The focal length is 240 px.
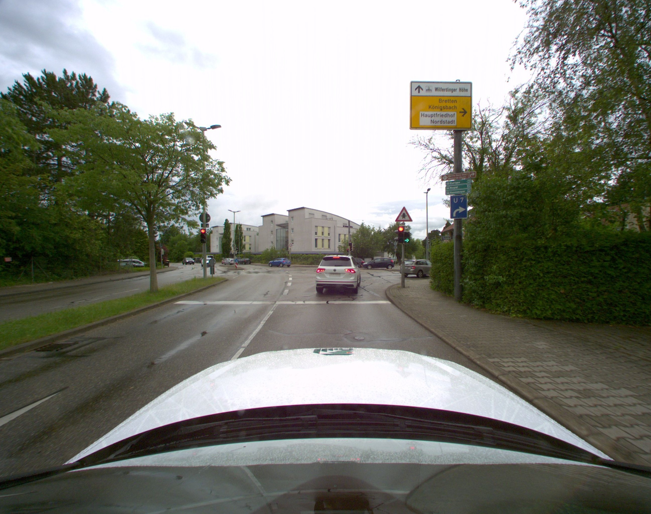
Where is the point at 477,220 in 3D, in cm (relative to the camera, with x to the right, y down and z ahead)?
(452, -107, 749)

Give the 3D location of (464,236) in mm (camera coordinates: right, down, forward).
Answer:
(3884, -542, 7032)

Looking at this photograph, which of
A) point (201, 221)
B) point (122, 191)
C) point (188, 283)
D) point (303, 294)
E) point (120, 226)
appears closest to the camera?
point (122, 191)

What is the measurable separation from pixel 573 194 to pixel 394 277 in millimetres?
15025

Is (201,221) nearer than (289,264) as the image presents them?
Yes

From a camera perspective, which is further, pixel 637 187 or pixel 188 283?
pixel 188 283

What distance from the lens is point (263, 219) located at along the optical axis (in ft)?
223

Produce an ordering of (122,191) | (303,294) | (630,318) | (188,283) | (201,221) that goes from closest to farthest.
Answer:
(630,318)
(122,191)
(303,294)
(188,283)
(201,221)

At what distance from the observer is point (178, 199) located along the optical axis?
31.3 ft

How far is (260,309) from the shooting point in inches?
281

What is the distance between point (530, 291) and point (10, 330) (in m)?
10.4

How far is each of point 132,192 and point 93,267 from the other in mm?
18239

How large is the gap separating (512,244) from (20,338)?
9943mm

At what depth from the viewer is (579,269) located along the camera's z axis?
5.14 m

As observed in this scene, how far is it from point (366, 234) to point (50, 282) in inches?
1356

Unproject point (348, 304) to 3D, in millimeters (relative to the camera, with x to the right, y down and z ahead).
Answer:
(616, 1577, 7936)

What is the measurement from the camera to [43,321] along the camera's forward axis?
16.8 feet

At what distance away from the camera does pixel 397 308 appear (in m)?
7.43

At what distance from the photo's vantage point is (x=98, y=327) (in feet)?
17.5

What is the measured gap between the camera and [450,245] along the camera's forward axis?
890cm

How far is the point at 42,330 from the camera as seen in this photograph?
4620mm

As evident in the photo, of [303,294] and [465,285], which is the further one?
[303,294]

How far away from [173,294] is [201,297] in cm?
98
